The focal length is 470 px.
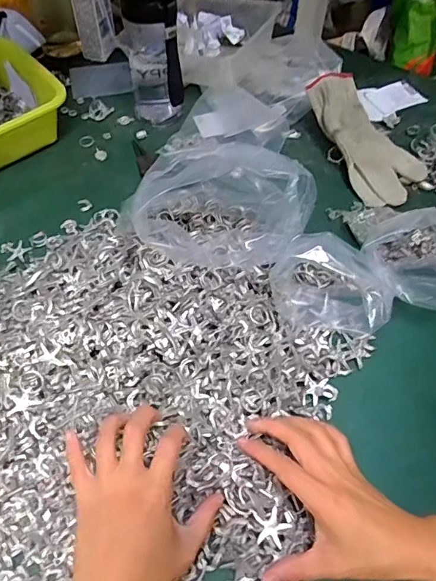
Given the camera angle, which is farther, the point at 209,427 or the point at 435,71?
the point at 435,71

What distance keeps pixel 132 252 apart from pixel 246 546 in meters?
0.29

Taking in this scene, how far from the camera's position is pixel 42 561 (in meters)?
0.36

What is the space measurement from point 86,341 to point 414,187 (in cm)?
44.5

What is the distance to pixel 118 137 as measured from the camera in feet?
2.16

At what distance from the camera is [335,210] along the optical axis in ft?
1.91

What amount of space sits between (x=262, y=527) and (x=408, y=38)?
1.53 metres

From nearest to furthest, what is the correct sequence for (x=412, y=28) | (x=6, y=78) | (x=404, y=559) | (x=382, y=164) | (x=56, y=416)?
(x=404, y=559), (x=56, y=416), (x=382, y=164), (x=6, y=78), (x=412, y=28)

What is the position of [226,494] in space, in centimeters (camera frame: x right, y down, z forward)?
(0.6, 16.5, 37.6)

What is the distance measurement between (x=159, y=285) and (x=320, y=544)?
257 millimetres

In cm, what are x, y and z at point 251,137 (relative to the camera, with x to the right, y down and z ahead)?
(4.3, -20.3, 64.9)

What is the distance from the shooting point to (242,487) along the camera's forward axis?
1.228 ft

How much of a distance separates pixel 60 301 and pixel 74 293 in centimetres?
1.5

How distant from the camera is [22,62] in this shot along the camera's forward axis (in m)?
0.64

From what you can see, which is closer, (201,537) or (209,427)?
(201,537)

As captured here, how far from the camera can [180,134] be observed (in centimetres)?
65.8

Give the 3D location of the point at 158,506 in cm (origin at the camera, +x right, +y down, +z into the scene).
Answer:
(-4.2, 15.3, 32.7)

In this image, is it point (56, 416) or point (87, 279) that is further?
point (87, 279)

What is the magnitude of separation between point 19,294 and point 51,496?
0.20 meters

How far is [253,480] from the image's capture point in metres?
0.38

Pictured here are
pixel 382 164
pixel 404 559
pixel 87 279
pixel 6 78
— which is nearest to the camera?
pixel 404 559

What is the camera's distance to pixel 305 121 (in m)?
0.67

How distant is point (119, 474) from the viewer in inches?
12.95
